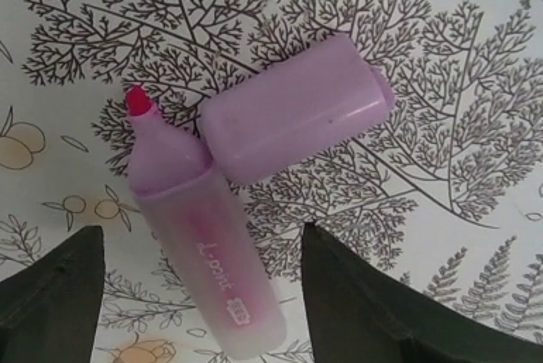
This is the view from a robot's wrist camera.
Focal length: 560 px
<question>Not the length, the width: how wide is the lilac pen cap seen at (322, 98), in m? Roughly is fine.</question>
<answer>The width of the lilac pen cap seen at (322, 98) is 0.02 meters.</answer>
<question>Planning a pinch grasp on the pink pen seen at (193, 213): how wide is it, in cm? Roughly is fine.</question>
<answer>Edge to edge, the pink pen seen at (193, 213) spans 2 centimeters.</answer>
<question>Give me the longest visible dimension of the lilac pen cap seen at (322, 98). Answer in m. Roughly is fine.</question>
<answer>End to end, the lilac pen cap seen at (322, 98) spans about 0.04 meters.</answer>
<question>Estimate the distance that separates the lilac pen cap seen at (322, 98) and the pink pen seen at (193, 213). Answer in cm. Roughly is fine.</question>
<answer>The direct distance between the lilac pen cap seen at (322, 98) and the pink pen seen at (193, 213) works out to 4 centimeters.</answer>
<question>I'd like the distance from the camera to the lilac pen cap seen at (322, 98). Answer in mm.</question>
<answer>From where the picture was taken, the lilac pen cap seen at (322, 98) is about 122 millimeters away.</answer>
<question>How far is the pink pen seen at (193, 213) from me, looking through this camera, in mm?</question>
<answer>The camera sees the pink pen seen at (193, 213) at a depth of 140 millimeters.</answer>
